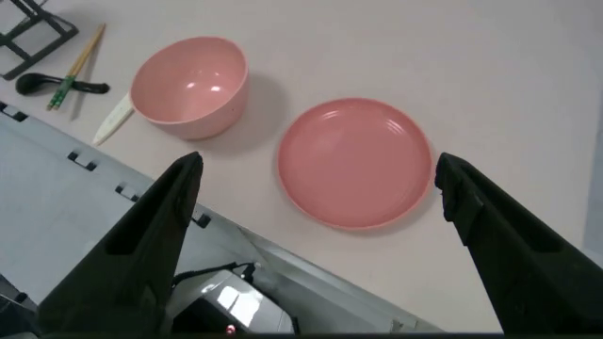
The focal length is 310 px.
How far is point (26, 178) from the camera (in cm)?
144.9
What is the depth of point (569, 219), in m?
0.29
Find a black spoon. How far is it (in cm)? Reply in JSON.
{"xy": [32, 80], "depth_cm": 48.6}
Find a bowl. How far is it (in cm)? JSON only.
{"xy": [189, 90], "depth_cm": 42.5}
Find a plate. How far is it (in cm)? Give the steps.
Location: (354, 164)
Opposite edges: (280, 178), (428, 149)
Apparent size = √((428 − 280)² + (178 − 149)²) = 151 px
True size ≈ 16.6 cm
Depth = focal length × true size ÷ apparent size = 310 × 16.6 ÷ 151 = 34.1 cm
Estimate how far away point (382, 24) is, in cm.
47.1
